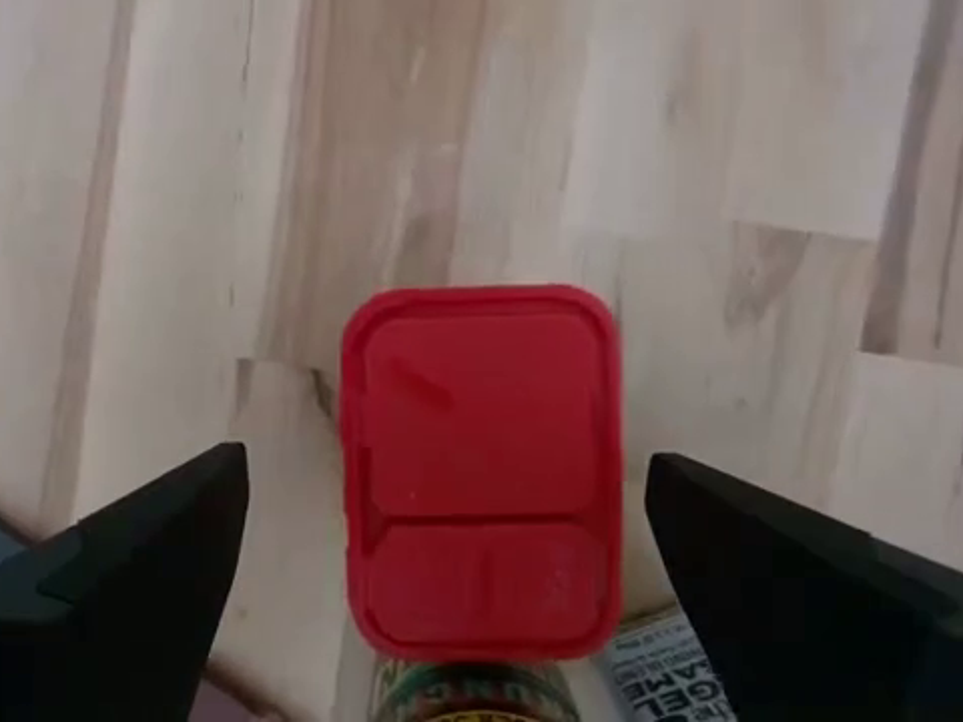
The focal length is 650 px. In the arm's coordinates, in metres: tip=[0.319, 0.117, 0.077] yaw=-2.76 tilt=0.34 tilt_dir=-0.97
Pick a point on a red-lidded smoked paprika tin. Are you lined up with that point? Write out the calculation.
Red-lidded smoked paprika tin: at (478, 392)
Going straight down, the gripper lands at: (452, 474)
Error right in the picture ≈ 0.004 m
Error up in the picture ≈ 0.015 m
Picture right, in the arm's axes = (cos(yaw), sin(yaw)) = (cos(-2.76), sin(-2.76)) = (-0.928, -0.372)
Picture up, in the arm's axes = (-sin(yaw), cos(yaw)) = (0.372, -0.928)
Move = error right × picture right + error up × picture up = 0.004 × (-0.928, -0.372) + 0.015 × (0.372, -0.928) = (0.002, -0.015) m
Target = tip + move = (0.319, 0.117) + (0.002, -0.015) = (0.321, 0.102) m
Distance to move = √(0.002² + (-0.015)²) = 0.015 m
Lined up (within 0.02 m)? 0.015 < 0.02, so yes
